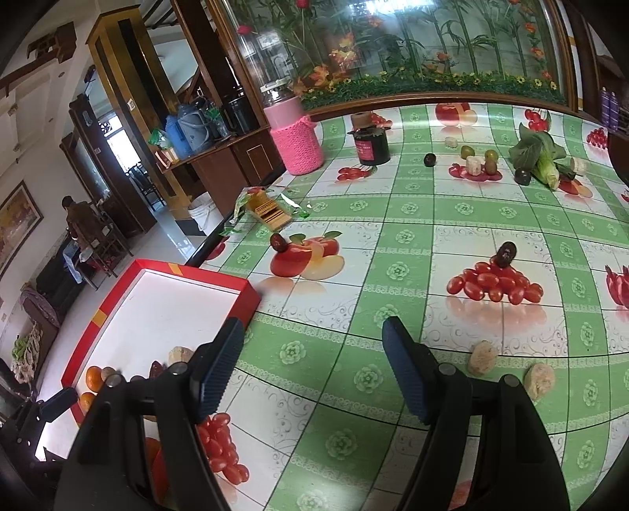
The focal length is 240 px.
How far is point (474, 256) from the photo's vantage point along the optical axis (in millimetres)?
189

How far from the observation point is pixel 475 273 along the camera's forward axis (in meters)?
0.177

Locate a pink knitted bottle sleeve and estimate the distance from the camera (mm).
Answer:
(299,147), 396 mm

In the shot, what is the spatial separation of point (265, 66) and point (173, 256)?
182.4 centimetres

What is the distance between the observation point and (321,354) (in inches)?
7.02

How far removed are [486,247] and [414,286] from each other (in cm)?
8.9

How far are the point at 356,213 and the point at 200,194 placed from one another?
6.635 ft

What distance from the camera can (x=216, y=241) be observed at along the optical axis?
1.164 feet

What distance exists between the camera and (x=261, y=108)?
118.1cm

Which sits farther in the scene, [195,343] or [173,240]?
[173,240]

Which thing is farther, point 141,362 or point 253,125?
point 253,125

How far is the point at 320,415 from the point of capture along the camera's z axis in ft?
0.465

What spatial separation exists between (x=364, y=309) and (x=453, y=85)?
1.213 m

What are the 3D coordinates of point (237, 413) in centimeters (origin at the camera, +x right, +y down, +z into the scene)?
(-5.9, 12.2, 15.7)

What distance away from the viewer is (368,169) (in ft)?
1.233

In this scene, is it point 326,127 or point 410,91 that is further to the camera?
point 410,91

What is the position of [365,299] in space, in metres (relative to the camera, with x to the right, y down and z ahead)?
(0.046, 0.034, 0.201)

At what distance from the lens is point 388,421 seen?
0.124 m
